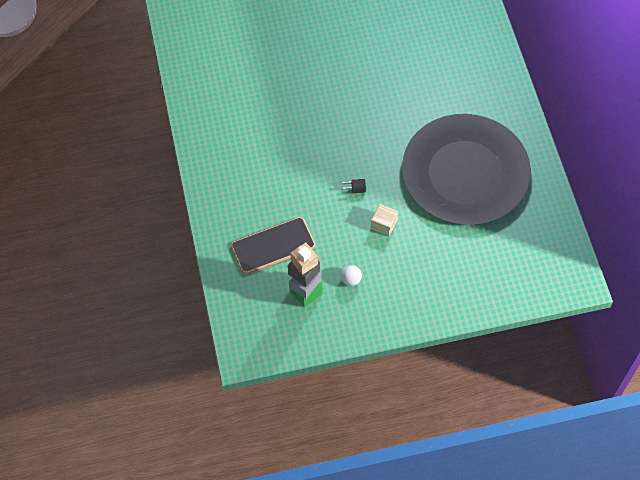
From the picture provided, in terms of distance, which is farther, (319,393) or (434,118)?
(319,393)

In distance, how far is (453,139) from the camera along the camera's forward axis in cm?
249.7

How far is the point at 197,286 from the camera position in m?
3.160

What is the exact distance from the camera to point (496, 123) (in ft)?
8.186

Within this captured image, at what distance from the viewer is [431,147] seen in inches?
97.89

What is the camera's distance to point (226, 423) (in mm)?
2991

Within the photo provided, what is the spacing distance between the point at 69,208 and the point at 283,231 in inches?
41.62

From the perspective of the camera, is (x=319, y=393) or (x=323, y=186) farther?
(x=319, y=393)

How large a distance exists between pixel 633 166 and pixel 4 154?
175.9 cm

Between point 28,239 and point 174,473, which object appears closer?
point 174,473

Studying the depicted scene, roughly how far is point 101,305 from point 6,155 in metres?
0.542

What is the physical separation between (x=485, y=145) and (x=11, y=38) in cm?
164.5

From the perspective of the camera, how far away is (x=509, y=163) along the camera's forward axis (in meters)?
2.466

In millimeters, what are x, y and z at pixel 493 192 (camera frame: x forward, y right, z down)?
(2442, 348, -95)

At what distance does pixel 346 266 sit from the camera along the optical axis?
2345 mm

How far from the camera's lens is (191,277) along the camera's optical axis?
124.90 inches

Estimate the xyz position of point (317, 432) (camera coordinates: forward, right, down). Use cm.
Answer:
(297.7, -0.6, 47.1)
